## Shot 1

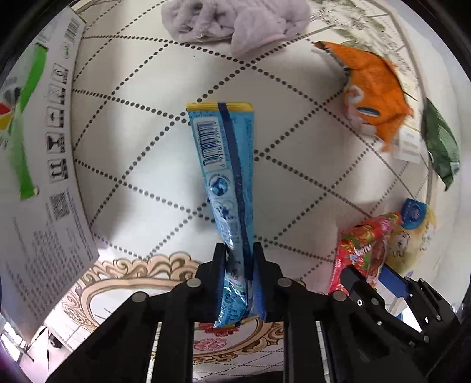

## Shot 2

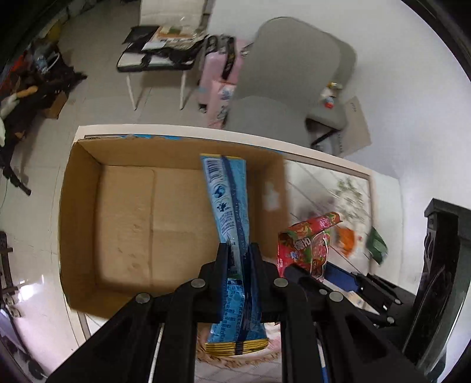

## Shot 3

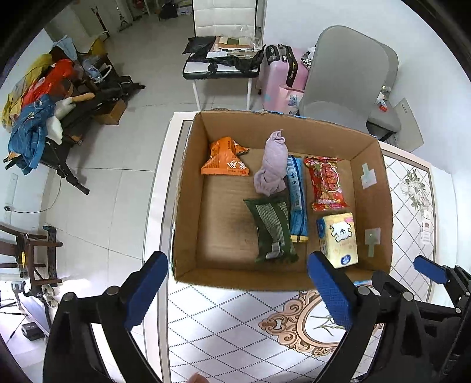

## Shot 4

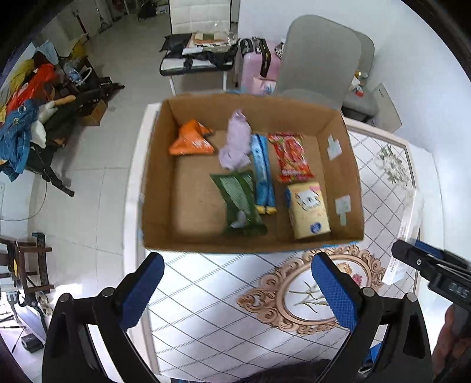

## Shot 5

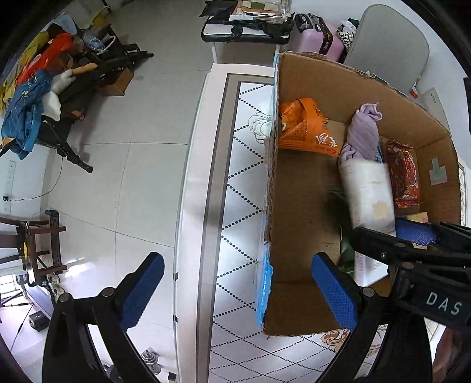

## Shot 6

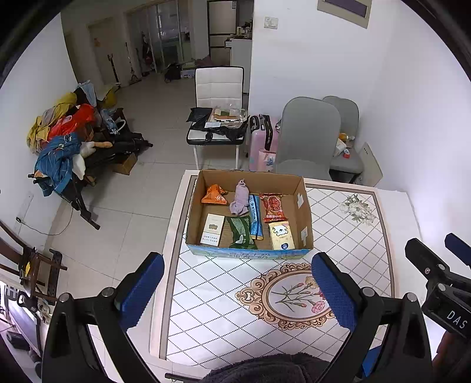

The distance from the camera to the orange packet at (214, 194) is 0.568 meters.
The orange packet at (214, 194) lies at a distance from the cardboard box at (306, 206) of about 0.283 meters.
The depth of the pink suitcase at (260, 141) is 1.236 meters.
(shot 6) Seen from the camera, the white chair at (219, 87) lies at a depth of 1.256 meters.
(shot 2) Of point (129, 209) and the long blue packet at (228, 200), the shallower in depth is the long blue packet at (228, 200).
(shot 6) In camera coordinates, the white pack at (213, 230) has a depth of 0.542 meters.
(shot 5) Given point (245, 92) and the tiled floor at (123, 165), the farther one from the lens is the tiled floor at (123, 165).
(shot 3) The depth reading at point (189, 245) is 0.264 meters.
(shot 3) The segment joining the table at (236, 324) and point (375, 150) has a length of 0.420 meters.
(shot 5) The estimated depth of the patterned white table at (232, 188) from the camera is 0.230 meters.
